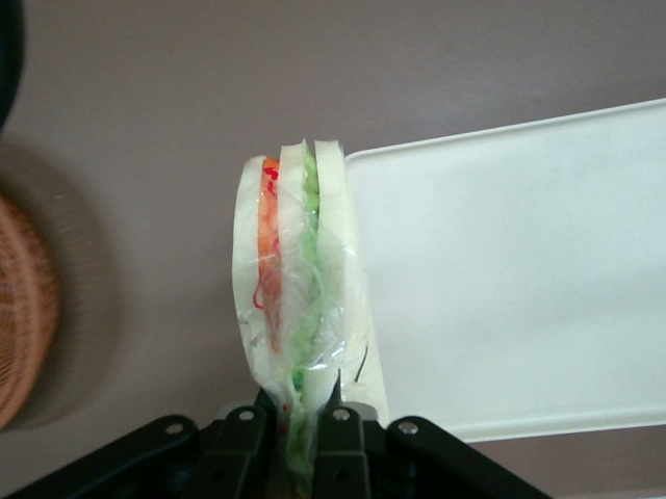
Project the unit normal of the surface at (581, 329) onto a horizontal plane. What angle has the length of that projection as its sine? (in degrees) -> 1°
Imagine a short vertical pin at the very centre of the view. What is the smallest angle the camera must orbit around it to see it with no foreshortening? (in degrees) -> 81°
